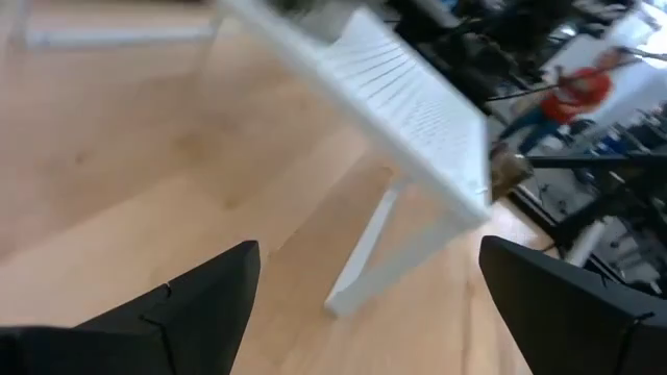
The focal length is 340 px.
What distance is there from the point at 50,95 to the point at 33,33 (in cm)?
7.0

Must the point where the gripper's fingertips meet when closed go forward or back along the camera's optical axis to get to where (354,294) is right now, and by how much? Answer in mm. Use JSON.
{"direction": "forward", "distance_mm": 124}

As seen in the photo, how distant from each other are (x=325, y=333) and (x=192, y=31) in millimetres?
376

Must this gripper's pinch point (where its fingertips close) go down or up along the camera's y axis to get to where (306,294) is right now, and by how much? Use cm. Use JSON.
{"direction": "down", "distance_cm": 5.9}

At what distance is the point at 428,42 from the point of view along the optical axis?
1003 mm

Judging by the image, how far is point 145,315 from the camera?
61 millimetres

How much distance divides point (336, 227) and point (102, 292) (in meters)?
0.192

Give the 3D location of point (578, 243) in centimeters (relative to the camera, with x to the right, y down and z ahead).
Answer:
(47.1, 10.2, 64.8)

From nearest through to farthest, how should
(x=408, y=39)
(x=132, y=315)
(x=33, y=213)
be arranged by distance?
(x=132, y=315) → (x=33, y=213) → (x=408, y=39)

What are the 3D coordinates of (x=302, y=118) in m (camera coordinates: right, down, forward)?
(-0.042, -0.091, 0.425)

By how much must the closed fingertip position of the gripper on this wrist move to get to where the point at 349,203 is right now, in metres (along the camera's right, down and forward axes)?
(0.004, -0.005, 0.253)

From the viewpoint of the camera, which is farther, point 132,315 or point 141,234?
point 141,234

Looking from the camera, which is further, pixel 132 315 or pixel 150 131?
pixel 150 131

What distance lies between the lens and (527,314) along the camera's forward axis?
83 millimetres

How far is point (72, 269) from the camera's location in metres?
0.177

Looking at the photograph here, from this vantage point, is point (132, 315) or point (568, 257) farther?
point (568, 257)

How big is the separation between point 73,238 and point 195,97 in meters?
0.185

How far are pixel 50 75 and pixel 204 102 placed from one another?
0.387 ft

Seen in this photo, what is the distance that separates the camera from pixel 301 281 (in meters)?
0.258

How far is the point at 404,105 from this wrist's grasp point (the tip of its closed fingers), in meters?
0.131

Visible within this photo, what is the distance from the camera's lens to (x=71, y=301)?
0.168 m

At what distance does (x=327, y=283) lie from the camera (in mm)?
272

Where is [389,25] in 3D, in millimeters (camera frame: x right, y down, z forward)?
(163, -511, 1036)

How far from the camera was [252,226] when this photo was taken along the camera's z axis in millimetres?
266

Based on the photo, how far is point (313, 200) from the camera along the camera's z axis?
330 mm

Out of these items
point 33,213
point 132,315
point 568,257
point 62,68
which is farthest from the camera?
point 568,257

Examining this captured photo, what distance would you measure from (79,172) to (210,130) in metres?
0.116
